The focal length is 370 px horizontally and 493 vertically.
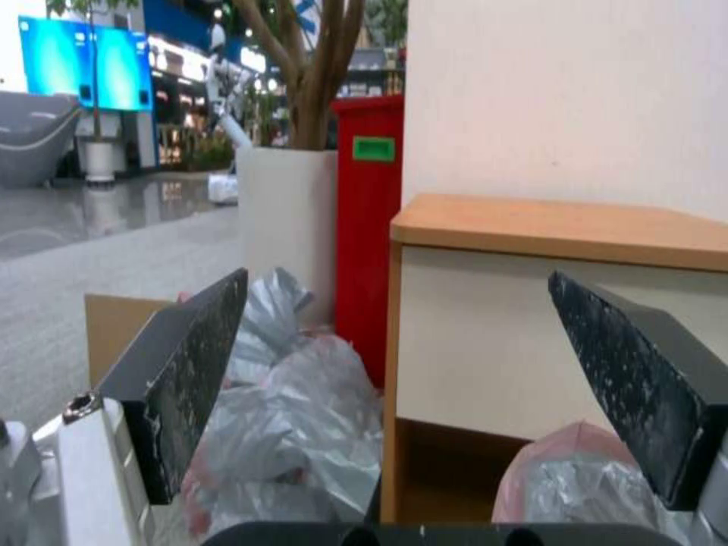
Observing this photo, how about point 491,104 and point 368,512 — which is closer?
point 368,512

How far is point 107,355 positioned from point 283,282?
0.434 metres

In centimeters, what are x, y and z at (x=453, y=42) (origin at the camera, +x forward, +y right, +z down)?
(64.9, 15.5, -30.2)

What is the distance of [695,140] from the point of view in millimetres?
601

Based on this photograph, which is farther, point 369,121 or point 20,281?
point 20,281

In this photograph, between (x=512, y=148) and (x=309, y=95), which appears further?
(x=309, y=95)

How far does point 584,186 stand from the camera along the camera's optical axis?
0.642 metres

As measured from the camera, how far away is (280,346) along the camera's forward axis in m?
0.780

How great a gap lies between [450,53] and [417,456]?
0.551 meters

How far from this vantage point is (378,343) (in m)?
0.899

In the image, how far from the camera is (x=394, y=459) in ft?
1.385

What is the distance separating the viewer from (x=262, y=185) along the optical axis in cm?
98.8

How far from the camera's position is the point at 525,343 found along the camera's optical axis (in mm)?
360

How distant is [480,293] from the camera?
1.181ft

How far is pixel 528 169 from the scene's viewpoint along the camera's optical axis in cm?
65.5

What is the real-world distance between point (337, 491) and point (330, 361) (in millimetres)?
254

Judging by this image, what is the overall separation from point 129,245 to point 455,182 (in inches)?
89.87

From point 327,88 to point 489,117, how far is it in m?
0.556

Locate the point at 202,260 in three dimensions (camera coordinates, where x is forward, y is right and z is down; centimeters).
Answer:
(208.7, -91.7, -4.7)

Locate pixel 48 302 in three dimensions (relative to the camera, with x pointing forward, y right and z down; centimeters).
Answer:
(147.1, -126.9, 9.3)

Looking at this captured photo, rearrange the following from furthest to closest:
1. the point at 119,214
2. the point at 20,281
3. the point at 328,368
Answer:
1. the point at 119,214
2. the point at 20,281
3. the point at 328,368

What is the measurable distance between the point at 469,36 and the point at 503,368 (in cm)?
46.9

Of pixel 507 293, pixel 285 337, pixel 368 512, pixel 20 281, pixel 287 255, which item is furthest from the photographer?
pixel 20 281
